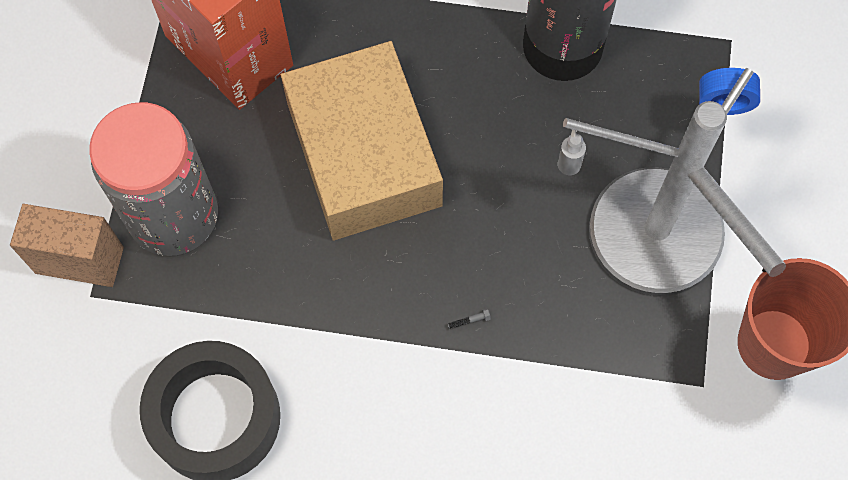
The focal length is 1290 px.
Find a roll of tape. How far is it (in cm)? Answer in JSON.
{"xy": [189, 371], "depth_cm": 108.1}
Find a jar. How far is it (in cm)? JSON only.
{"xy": [154, 178], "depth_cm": 100.7}
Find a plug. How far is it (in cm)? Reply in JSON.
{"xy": [571, 155], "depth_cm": 98.4}
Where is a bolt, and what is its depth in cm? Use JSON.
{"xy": [471, 319], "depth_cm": 111.9}
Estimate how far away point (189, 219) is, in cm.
108.9
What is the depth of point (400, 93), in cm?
113.3
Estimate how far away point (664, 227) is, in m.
1.11
